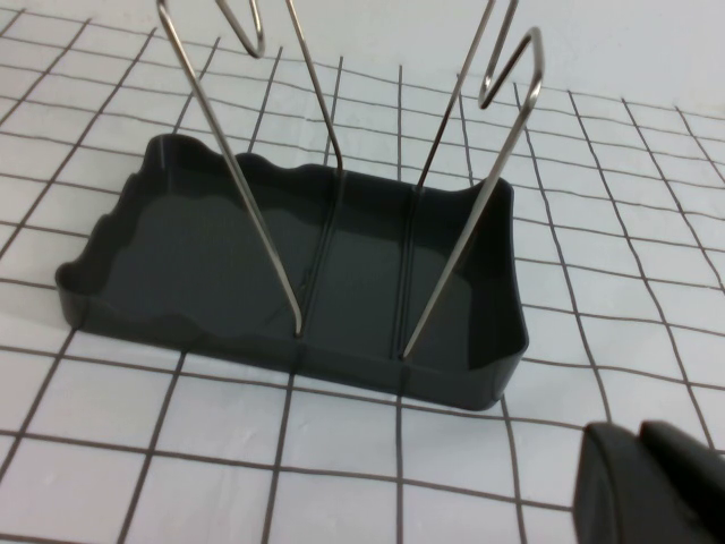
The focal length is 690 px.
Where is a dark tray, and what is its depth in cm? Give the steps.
Position in the image: (171, 273)
Endpoints: (89, 239), (518, 299)
Span in the image = sqrt((518 - 89)^2 + (299 - 239)^2) = 433 px
True span: about 21.9 cm
Distance from the camera = focal length * true span / span in the image = 690 * 21.9 / 433 = 34.9 cm
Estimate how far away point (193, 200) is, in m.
0.40
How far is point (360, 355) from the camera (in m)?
0.31
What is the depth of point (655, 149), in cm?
55.3
